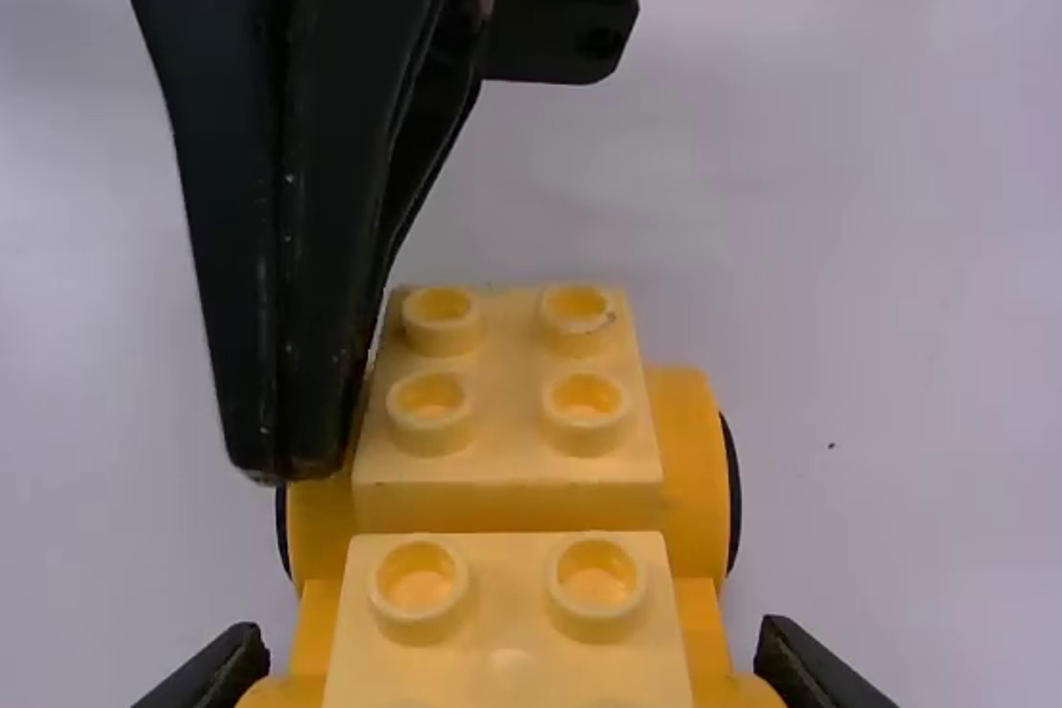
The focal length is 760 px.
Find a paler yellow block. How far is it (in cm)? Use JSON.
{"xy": [508, 697], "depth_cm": 6.5}
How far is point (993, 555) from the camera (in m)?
0.122
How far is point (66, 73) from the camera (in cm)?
25.9
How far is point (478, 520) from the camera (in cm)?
7.9
